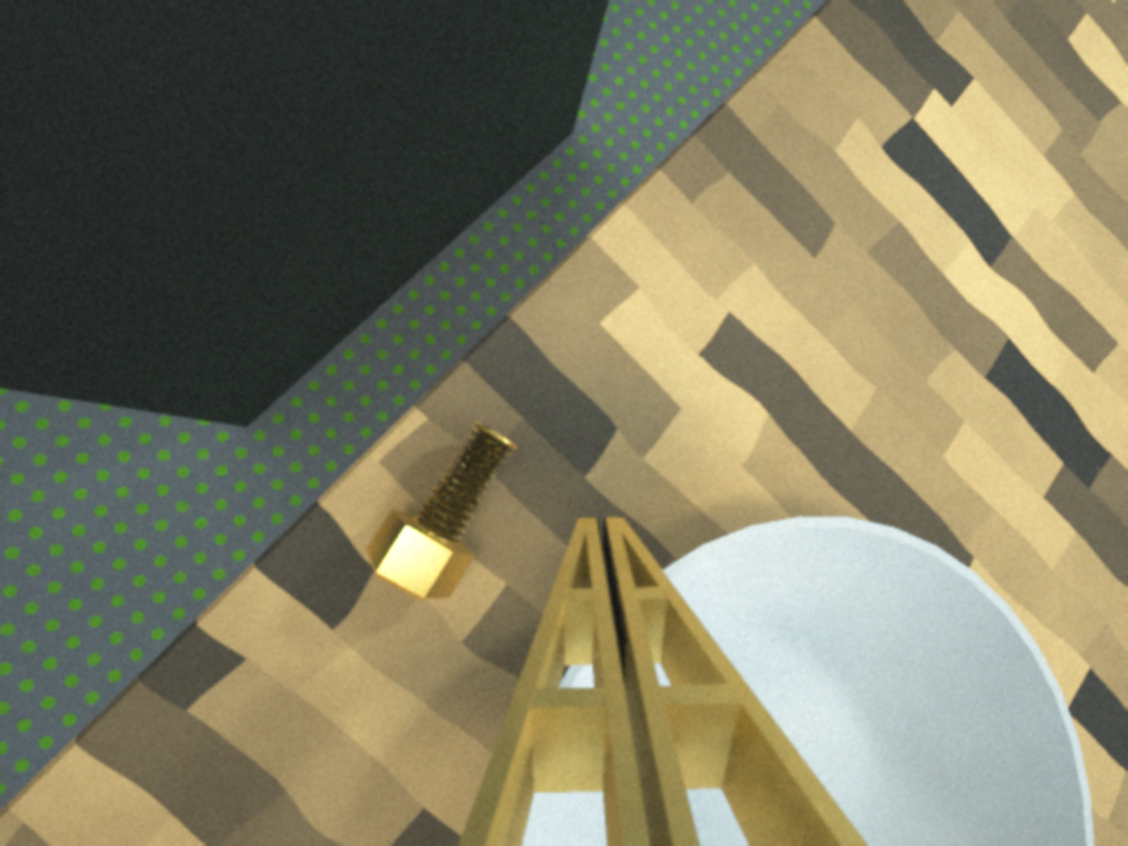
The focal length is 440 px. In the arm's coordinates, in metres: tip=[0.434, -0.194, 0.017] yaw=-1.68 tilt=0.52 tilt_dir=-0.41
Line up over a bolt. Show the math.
Bolt: pixel (439, 524)
Spot straight below the gripper: (564, 517)
Gap right in the image ≈ -0.040 m
Gap up in the image ≈ 0.002 m
Image right, in the arm's axes = (cos(yaw), sin(yaw)) = (cos(-1.68), sin(-1.68)) = (-0.109, -0.994)
Image up, in the arm's axes = (-sin(yaw), cos(yaw)) = (0.994, -0.109)
Move = gap right × image right + gap up × image up = -0.040 × (-0.109, -0.994) + 0.002 × (0.994, -0.109) = (0.006, 0.040) m
Goal = tip + move = (0.434, -0.194) + (0.006, 0.040) = (0.440, -0.154) m
Distance to move = √(0.006² + 0.040²) = 0.040 m
Already lined up (within 0.02 m)? 0.040 ≥ 0.02, so no
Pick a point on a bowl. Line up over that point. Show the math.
Bowl: pixel (876, 691)
Spot straight below the gripper: (564, 517)
Gap right in the image ≈ 0.115 m
Gap up in the image ≈ -0.067 m
Image right, in the arm's axes = (cos(yaw), sin(yaw)) = (cos(-1.68), sin(-1.68)) = (-0.109, -0.994)
Image up, in the arm's axes = (-sin(yaw), cos(yaw)) = (0.994, -0.109)
Move = gap right × image right + gap up × image up = 0.115 × (-0.109, -0.994) + (-0.067) × (0.994, -0.109) = (-0.079, -0.107) m
Goal = tip + move = (0.434, -0.194) + (-0.079, -0.107) = (0.355, -0.301) m
Distance to move = √((-0.079)² + (-0.107)²) = 0.133 m
Already lined up (within 0.02 m)? 0.133 ≥ 0.02, so no
